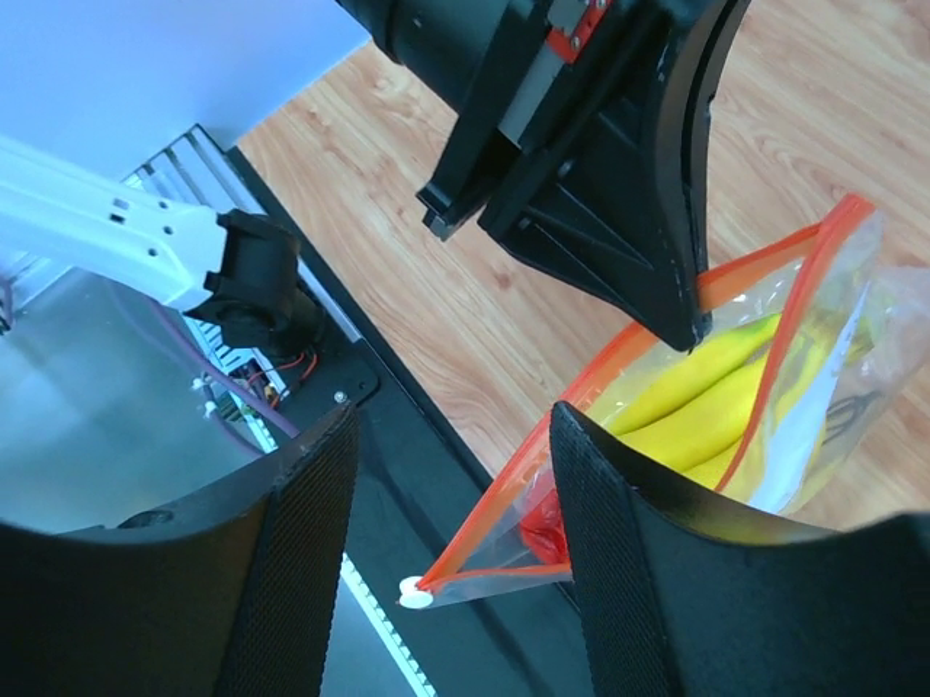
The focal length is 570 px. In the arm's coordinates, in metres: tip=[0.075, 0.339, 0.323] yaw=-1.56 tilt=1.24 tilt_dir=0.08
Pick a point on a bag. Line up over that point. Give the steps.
Bag: at (818, 337)
Where the gripper would land: (509, 479)
Error right in the image ≈ 0.105 m
Error up in the image ≈ 0.027 m
Image right, in the arm's axes = (cos(yaw), sin(yaw)) = (cos(-1.56), sin(-1.56)) = (0.011, -1.000)
Image up, in the arm's axes = (-sin(yaw), cos(yaw)) = (1.000, 0.011)
Move = error right · image right + error up · image up = 0.105 · (0.011, -1.000) + 0.027 · (1.000, 0.011) = (0.028, -0.105) m
Target = tip + move = (0.075, 0.339) + (0.028, -0.105) = (0.103, 0.234) m
Length of the move = √(0.028² + (-0.105)²) = 0.109 m
Lined up before the move (within 0.02 m)? 0.109 ≥ 0.02, so no
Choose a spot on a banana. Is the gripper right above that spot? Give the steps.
Banana: at (721, 355)
Where the gripper would land: (509, 479)
Error right in the image ≈ 0.113 m
Error up in the image ≈ 0.074 m
Image right, in the arm's axes = (cos(yaw), sin(yaw)) = (cos(-1.56), sin(-1.56)) = (0.011, -1.000)
Image up, in the arm's axes = (-sin(yaw), cos(yaw)) = (1.000, 0.011)
Move = error right · image right + error up · image up = 0.113 · (0.011, -1.000) + 0.074 · (1.000, 0.011) = (0.075, -0.112) m
Target = tip + move = (0.075, 0.339) + (0.075, -0.112) = (0.150, 0.227) m
Length of the move = √(0.075² + (-0.112)²) = 0.135 m
Lined up (within 0.02 m)? 0.135 ≥ 0.02, so no
